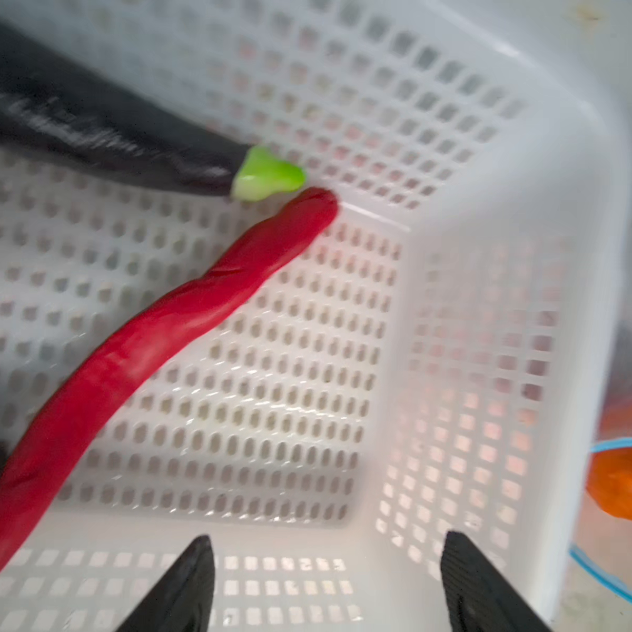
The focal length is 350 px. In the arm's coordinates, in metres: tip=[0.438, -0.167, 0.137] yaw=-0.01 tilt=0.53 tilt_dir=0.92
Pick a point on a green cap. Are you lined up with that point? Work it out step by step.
Green cap: pixel (267, 174)
Where the gripper would land: (254, 427)
Offset right in the picture ≈ 0.003 m
Offset up in the picture ≈ 0.124 m
Picture right, in the arm's axes = (cos(yaw), sin(yaw)) = (cos(-0.01), sin(-0.01)) = (1.000, -0.010)
Picture up, in the arm's axes = (-sin(yaw), cos(yaw)) = (0.010, 1.000)
Move = offset right * picture right + offset up * picture up = 0.003 * (1.000, -0.010) + 0.124 * (0.010, 1.000) = (0.004, 0.124) m
Goal = tip + move = (0.438, -0.167) + (0.004, 0.124) = (0.442, -0.043) m
Distance to move = sqrt(0.004^2 + 0.124^2) = 0.124 m
Lined up (within 0.02 m)? 0.124 >= 0.02, so no
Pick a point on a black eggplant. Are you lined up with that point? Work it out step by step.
Black eggplant: pixel (54, 115)
Where the gripper would land: (254, 427)
Offset right in the picture ≈ -0.079 m
Offset up in the picture ≈ 0.131 m
Picture right, in the arm's axes = (cos(yaw), sin(yaw)) = (cos(-0.01), sin(-0.01)) = (1.000, -0.010)
Picture up, in the arm's axes = (-sin(yaw), cos(yaw)) = (0.010, 1.000)
Move = offset right * picture right + offset up * picture up = -0.079 * (1.000, -0.010) + 0.131 * (0.010, 1.000) = (-0.078, 0.132) m
Goal = tip + move = (0.438, -0.167) + (-0.078, 0.132) = (0.360, -0.035) m
Distance to move = sqrt((-0.078)^2 + 0.132^2) = 0.153 m
Lined up (within 0.02 m)? 0.153 >= 0.02, so no
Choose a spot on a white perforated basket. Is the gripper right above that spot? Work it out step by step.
White perforated basket: pixel (595, 229)
Where the gripper would land: (254, 427)
Offset right in the picture ≈ 0.122 m
Offset up in the picture ≈ 0.091 m
Picture right, in the arm's axes = (cos(yaw), sin(yaw)) = (cos(-0.01), sin(-0.01)) = (1.000, -0.010)
Picture up, in the arm's axes = (-sin(yaw), cos(yaw)) = (0.010, 1.000)
Move = offset right * picture right + offset up * picture up = 0.122 * (1.000, -0.010) + 0.091 * (0.010, 1.000) = (0.123, 0.090) m
Goal = tip + move = (0.438, -0.167) + (0.123, 0.090) = (0.561, -0.077) m
Distance to move = sqrt(0.123^2 + 0.090^2) = 0.152 m
Lined up (within 0.02 m)? 0.152 >= 0.02, so no
